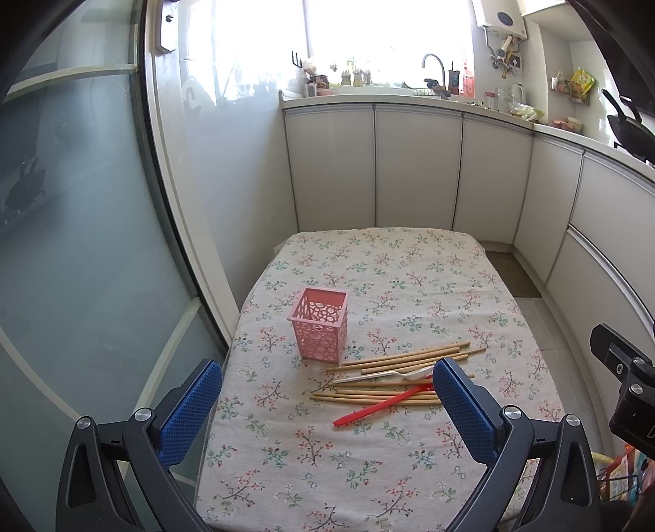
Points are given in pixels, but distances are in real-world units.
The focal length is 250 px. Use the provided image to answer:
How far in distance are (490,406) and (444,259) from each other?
0.631 m

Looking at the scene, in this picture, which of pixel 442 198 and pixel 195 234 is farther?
pixel 442 198

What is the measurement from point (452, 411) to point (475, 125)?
1.231 m

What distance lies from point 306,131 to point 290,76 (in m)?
0.377

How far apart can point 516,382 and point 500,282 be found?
294 millimetres

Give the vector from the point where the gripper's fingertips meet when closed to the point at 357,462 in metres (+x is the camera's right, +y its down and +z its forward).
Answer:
(0.038, 0.198, 0.147)

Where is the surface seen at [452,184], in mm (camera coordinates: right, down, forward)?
(583, -487, 1022)

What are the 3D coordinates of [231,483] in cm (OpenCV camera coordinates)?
(-13.3, 26.7, 24.8)

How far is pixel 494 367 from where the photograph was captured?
14.35 inches

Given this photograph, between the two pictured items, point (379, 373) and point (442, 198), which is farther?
point (442, 198)

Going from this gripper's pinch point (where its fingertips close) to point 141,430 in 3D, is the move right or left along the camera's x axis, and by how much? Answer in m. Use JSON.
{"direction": "left", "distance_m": 0.059}

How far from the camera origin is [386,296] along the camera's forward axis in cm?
53.9

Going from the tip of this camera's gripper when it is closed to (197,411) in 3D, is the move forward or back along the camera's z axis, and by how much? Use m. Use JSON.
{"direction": "back", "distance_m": 0.050}

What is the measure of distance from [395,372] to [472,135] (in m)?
1.093

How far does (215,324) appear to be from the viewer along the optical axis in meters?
0.403

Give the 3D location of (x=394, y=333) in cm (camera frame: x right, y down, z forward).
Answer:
(12.1, 8.5, 45.0)

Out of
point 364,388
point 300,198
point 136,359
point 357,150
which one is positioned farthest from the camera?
point 300,198

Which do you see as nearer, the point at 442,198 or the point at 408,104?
the point at 408,104

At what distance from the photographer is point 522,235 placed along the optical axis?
1.035 m

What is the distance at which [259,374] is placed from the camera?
1.300 ft

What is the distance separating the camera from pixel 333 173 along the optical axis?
3.580 feet

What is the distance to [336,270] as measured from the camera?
62.3 centimetres

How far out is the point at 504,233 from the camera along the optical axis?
43.76 inches

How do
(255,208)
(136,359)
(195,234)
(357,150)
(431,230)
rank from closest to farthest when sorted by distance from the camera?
(136,359), (195,234), (431,230), (255,208), (357,150)

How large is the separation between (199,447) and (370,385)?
0.981 ft

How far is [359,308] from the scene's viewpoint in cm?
51.6

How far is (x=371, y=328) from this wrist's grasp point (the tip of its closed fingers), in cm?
34.5
